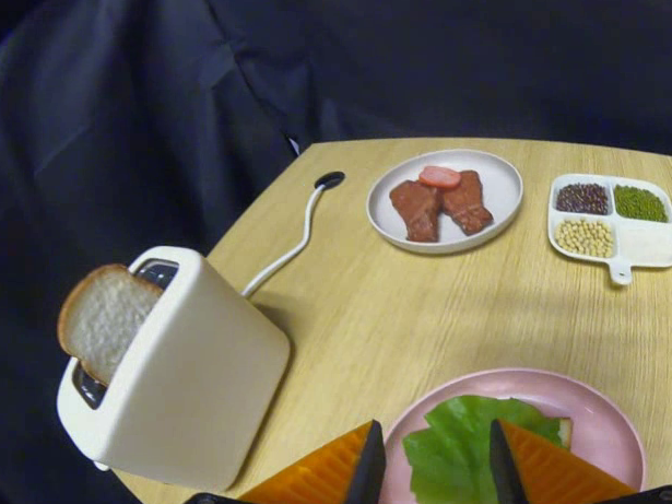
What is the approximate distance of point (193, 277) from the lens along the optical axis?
265 mm

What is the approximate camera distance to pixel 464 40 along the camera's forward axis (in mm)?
511

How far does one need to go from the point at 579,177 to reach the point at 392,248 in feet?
0.899

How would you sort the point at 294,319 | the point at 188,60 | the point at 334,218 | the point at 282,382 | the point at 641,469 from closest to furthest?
the point at 641,469 → the point at 282,382 → the point at 294,319 → the point at 334,218 → the point at 188,60

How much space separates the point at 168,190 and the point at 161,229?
4.57 inches

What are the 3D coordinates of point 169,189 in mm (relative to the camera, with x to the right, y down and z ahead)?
(-468, -197, 905)

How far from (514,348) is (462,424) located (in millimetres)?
109

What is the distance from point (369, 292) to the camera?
0.404m

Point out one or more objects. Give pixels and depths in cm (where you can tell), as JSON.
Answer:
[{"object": "pink plate", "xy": [615, 440], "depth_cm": 16.3}, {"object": "toaster", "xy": [181, 382], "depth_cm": 24.6}, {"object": "bread", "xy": [564, 432], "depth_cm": 18.6}, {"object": "leafy greens", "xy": [458, 470]}, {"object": "cord", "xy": [287, 248]}]

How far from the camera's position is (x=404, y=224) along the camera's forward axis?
44.4 cm

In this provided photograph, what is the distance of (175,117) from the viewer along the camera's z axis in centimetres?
83.4

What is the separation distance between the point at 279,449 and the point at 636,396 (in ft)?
1.093

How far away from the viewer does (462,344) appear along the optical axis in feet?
1.009

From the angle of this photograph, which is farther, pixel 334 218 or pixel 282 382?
pixel 334 218

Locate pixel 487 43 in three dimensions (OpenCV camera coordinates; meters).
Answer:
(0.227, -0.430, 0.487)

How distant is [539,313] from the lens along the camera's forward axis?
294 mm

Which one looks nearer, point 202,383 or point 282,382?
point 202,383

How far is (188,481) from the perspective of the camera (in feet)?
0.763
